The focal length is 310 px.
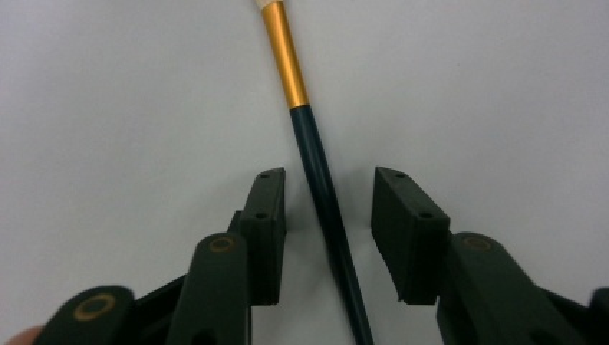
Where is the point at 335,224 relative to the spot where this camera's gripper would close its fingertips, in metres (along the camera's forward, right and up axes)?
(-0.007, 0.001, -0.010)

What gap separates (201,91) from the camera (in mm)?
110

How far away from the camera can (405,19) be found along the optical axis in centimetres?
10.9

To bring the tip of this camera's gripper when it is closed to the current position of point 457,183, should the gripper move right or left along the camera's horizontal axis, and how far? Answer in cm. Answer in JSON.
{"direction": "right", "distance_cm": 4.5}

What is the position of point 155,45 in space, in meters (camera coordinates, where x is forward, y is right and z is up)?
(0.109, -0.052, 0.045)

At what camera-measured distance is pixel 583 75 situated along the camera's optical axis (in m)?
0.110

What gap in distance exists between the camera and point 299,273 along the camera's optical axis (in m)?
0.111

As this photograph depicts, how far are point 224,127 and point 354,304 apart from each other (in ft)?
0.249

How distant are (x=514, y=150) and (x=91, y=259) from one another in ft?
0.514

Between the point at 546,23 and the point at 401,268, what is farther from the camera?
the point at 546,23

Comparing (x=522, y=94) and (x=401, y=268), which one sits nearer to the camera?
(x=401, y=268)

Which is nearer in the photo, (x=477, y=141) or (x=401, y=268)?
(x=401, y=268)

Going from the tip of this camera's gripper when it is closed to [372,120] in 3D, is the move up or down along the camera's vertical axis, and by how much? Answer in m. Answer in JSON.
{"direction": "up", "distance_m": 0.026}

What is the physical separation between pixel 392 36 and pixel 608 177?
0.092 m

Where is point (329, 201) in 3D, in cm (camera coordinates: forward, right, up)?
(10.6, 0.8, -1.0)

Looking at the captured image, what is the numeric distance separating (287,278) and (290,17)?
92 millimetres

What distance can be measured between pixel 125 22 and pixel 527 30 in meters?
0.142

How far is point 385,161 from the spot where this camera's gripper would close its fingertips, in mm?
22

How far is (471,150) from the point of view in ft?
0.363

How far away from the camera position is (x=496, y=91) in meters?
0.110

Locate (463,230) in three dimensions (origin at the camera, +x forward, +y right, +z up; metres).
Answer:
(0.111, 0.057, -0.021)

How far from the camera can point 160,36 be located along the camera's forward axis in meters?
0.109

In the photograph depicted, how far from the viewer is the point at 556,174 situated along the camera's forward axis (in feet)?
0.363

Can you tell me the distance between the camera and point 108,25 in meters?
0.109
